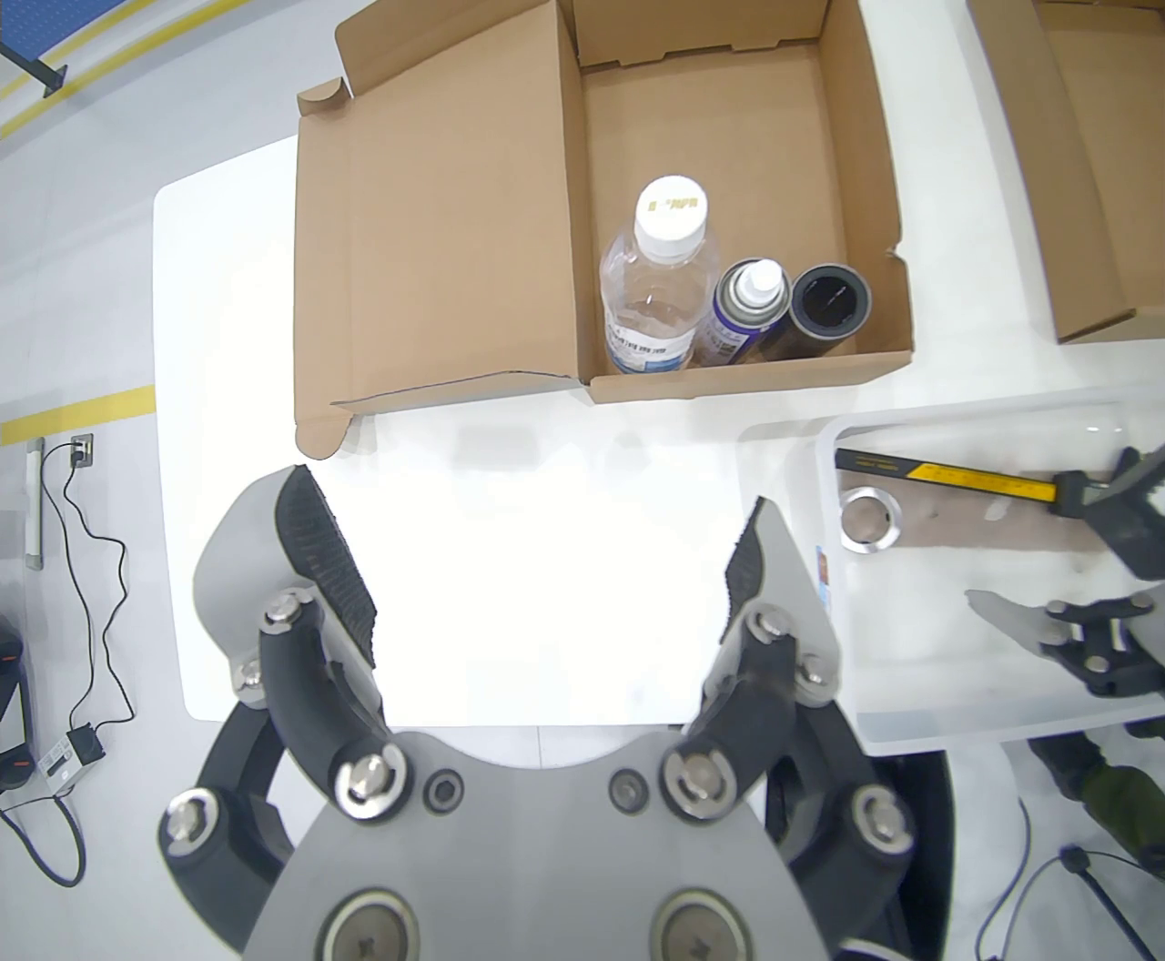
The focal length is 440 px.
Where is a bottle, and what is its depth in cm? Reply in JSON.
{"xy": [656, 276], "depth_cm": 21.3}
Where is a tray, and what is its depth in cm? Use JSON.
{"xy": [965, 411], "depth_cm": 31.1}
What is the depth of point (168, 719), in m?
1.307
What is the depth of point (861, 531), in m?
0.326
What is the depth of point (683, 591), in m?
0.355
